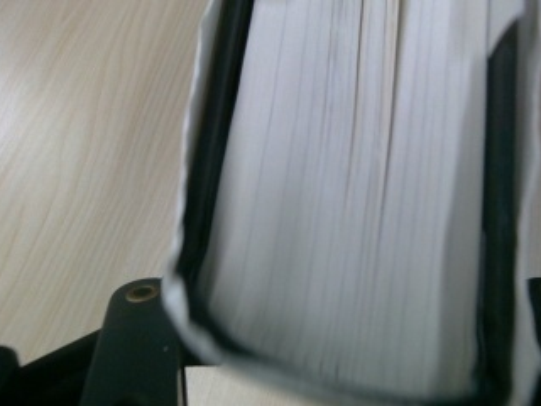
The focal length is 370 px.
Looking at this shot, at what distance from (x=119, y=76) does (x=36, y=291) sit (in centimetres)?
18.0

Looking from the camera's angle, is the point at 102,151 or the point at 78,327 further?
the point at 102,151

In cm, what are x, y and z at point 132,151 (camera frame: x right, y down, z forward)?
(-10.7, -4.0, 29.4)

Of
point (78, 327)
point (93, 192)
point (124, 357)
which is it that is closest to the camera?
point (124, 357)

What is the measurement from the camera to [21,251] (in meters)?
0.275

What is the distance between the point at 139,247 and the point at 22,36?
0.235 m

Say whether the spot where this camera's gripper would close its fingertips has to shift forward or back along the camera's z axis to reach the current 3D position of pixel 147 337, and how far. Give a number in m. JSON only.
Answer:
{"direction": "back", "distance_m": 0.053}

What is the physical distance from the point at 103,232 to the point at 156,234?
39 millimetres

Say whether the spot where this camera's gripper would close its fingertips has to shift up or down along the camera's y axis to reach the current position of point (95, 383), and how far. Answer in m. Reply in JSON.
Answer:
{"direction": "down", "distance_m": 0.017}

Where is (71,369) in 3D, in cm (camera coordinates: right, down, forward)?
(-3.3, 2.8, 6.3)

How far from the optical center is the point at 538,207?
249mm

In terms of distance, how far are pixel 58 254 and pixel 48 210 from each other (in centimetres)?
3.6

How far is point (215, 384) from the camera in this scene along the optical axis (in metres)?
0.234

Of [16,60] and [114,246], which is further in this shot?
[16,60]

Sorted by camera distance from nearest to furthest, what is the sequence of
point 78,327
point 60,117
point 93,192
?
point 78,327 → point 93,192 → point 60,117

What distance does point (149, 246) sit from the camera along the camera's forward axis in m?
0.268

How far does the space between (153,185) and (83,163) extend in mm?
61

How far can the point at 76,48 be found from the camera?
1.089 ft

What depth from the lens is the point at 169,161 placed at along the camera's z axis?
28.8 centimetres

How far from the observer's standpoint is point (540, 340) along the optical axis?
55mm

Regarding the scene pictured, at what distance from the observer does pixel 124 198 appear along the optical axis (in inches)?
11.08

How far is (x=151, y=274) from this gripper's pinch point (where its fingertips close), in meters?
0.183

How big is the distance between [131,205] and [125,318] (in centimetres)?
23.1

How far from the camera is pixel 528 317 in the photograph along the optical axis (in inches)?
2.31

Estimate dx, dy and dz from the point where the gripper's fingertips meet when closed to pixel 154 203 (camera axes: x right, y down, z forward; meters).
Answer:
(-0.102, -0.007, 0.165)

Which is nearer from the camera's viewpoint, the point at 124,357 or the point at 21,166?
the point at 124,357

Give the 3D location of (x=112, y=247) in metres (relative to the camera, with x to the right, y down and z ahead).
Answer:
(-0.113, 0.032, 0.270)
